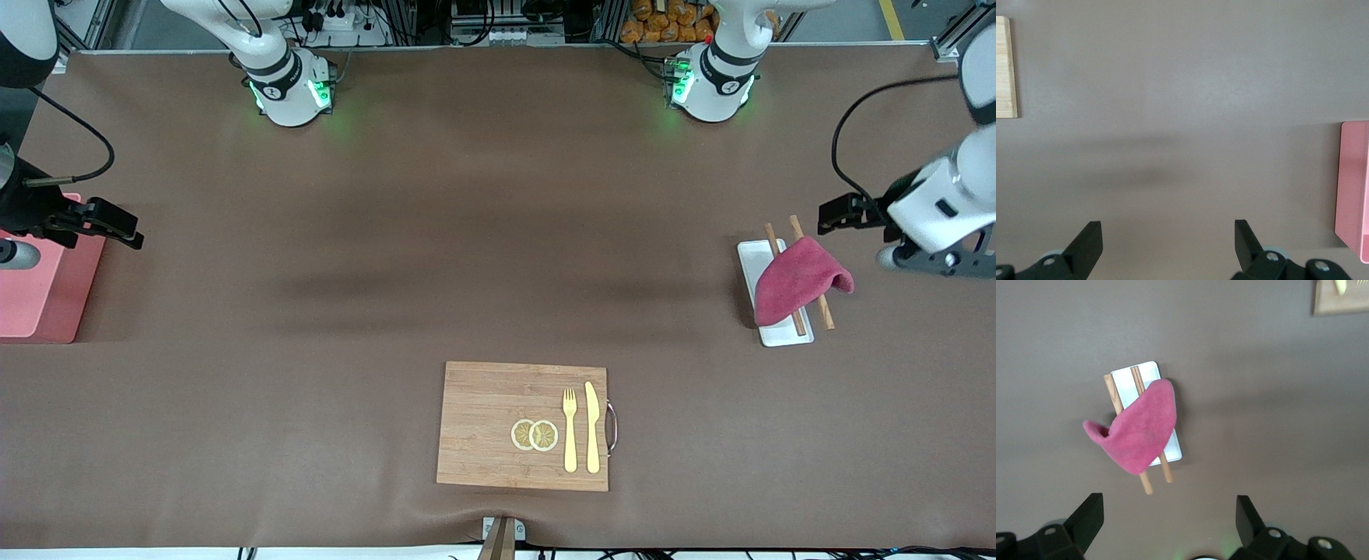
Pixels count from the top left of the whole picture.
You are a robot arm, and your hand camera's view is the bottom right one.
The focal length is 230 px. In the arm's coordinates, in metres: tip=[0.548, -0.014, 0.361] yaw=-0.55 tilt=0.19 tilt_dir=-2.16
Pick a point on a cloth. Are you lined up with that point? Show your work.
Cloth: pixel (1138, 428)
Going straight down, the gripper lands at: (1180, 405)
Gap right in the image ~ -0.071 m
Gap up in the image ~ -0.013 m
Image right, in the arm's axes = (cos(yaw), sin(yaw)) = (cos(-0.55), sin(-0.55)) = (0.853, -0.523)
Image up, in the arm's axes = (-sin(yaw), cos(yaw)) = (0.523, 0.853)
Move = gap right * image right + gap up * image up = -0.071 * (0.853, -0.523) + (-0.013) * (0.523, 0.853) = (-0.067, 0.026) m
New position = tip + move = (0.548, -0.014) + (-0.067, 0.026) = (0.481, 0.012) m
Length of the move = sqrt((-0.067)**2 + 0.026**2) = 0.072 m
Lined up (within 0.02 m)? 0.072 >= 0.02, so no
